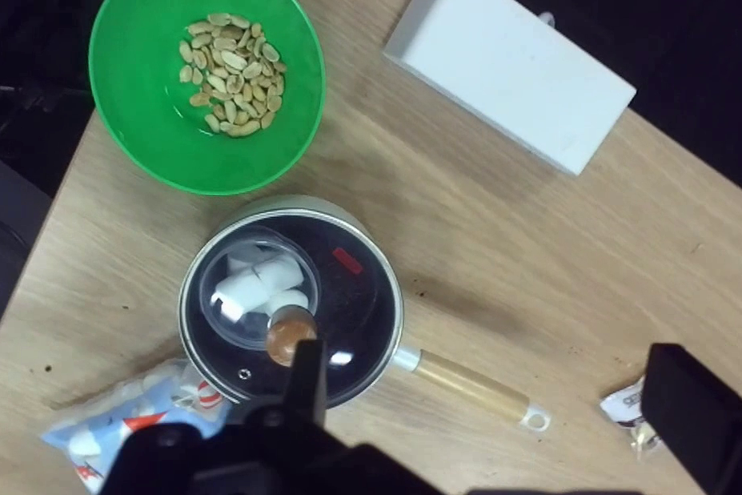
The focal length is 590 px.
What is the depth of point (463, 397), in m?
0.47
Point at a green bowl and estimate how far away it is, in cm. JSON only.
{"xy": [206, 162], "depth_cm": 44.1}
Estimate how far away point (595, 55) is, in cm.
120.2
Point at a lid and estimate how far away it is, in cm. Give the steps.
Location: (295, 259)
Edge pixels: (182, 300), (401, 313)
Span in pixels = sqrt((401 - 182)^2 + (313 - 300)^2) = 219 px
Physical span: about 15.8 cm
Depth = focal length * physical span / span in pixels = 590 * 15.8 / 219 = 42.6 cm
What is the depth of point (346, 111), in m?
0.48
